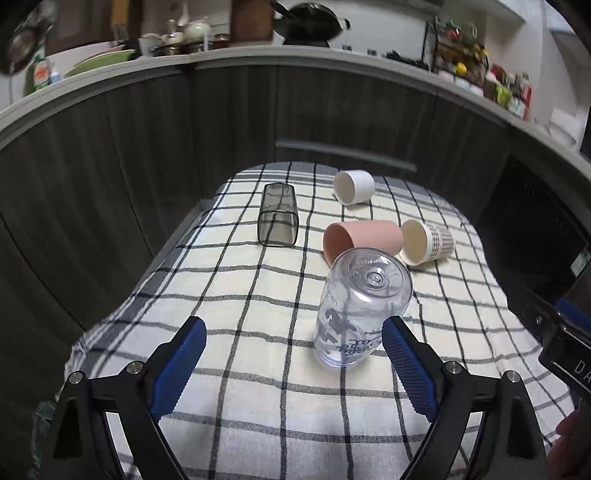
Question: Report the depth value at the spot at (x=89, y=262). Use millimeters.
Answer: Roughly 475 millimeters

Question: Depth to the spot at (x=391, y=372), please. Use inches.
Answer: Roughly 8.5 inches

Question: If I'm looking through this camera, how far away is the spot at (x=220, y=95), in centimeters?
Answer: Roughly 77.9 centimeters

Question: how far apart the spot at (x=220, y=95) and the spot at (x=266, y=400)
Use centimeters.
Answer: Roughly 97.3 centimeters

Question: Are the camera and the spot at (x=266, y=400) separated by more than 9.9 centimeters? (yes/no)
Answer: Yes

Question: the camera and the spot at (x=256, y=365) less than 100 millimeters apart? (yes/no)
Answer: No

